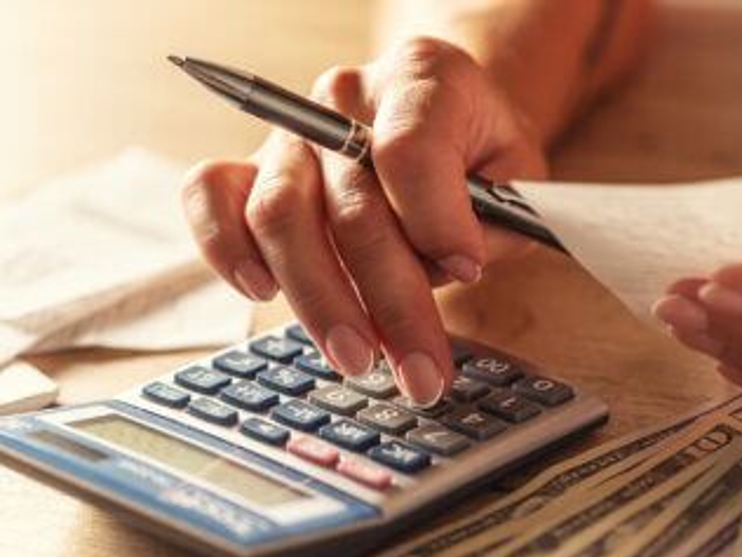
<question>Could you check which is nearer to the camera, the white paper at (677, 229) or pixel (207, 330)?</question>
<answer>The white paper at (677, 229) is closest.</answer>
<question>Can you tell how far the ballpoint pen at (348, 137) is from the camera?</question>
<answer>I'd say 76.3 centimetres.</answer>
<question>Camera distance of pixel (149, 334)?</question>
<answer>The depth is 82.8 centimetres.</answer>
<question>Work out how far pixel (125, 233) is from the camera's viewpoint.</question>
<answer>It's about 91.1 centimetres away.</answer>
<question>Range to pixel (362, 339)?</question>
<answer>The camera is 73.9 centimetres from pixel (362, 339).</answer>
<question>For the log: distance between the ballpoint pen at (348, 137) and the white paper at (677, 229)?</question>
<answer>Close to 11.3 centimetres.</answer>
